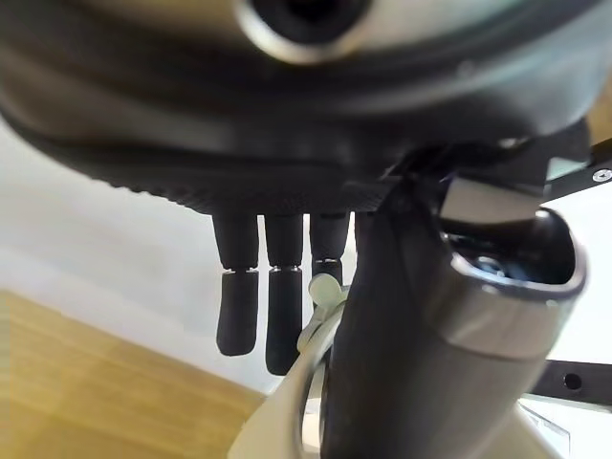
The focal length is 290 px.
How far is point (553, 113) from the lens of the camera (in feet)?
0.162

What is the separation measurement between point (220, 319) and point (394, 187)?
11.3 centimetres

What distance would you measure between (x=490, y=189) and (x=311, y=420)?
0.225 ft

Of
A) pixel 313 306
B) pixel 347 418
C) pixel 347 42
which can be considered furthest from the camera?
pixel 313 306

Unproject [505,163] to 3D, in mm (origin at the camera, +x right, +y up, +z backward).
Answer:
(34, 14, -53)

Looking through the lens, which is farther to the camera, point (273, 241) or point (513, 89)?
point (273, 241)

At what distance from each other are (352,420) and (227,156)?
6.0 centimetres

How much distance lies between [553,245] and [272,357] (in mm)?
122

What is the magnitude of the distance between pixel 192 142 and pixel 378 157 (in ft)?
0.110

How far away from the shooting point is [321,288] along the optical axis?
130 millimetres

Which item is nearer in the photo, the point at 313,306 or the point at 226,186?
the point at 226,186

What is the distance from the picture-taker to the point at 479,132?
5.0cm

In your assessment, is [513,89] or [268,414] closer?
[513,89]

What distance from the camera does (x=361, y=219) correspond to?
0.093 meters

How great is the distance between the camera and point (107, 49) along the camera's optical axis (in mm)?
42

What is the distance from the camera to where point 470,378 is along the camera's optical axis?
0.050 metres

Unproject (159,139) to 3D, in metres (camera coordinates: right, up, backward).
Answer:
(-0.028, 0.018, -0.052)

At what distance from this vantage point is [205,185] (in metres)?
0.064

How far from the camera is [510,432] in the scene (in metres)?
0.062

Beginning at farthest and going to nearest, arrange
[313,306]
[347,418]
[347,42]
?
[313,306], [347,418], [347,42]

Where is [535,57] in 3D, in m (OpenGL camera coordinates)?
(0.031, 0.027, -0.042)

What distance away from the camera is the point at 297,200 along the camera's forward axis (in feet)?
0.244

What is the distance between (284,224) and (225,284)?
41 mm
